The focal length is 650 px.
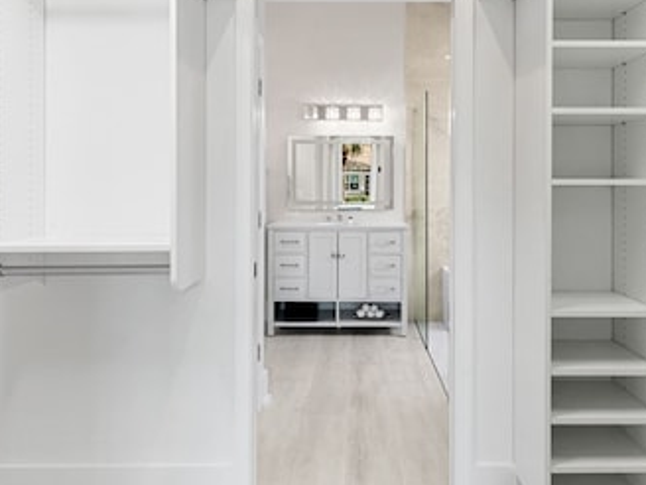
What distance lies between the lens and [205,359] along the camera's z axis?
2.64m

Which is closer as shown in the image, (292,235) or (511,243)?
(511,243)

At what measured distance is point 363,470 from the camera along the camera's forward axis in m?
3.02

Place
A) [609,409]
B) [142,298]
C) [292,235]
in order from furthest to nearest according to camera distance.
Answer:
[292,235]
[142,298]
[609,409]

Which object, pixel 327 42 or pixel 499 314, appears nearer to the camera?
pixel 499 314

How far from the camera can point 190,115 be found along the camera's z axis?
230 centimetres

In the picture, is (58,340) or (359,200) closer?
(58,340)

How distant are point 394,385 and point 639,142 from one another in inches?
98.1

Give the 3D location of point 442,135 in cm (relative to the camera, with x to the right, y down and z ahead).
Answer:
(112, -101, 595)

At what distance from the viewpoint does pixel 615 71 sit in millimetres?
2486

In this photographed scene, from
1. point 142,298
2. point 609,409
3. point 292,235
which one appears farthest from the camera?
point 292,235

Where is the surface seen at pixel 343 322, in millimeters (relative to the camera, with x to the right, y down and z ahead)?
(188, 666, 5593)

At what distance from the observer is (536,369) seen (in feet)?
7.27

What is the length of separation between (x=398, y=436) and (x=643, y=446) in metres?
1.39

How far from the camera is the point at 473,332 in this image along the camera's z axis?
254 cm

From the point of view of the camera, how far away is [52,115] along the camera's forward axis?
2578 millimetres

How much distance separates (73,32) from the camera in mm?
2532

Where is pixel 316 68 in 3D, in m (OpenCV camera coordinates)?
(-0.06, -1.61, 5.84)

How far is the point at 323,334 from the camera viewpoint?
5667mm

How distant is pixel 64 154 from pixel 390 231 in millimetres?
3329

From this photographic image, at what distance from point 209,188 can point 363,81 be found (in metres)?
3.60

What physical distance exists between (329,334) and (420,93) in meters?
2.33

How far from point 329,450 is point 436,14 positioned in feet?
13.7
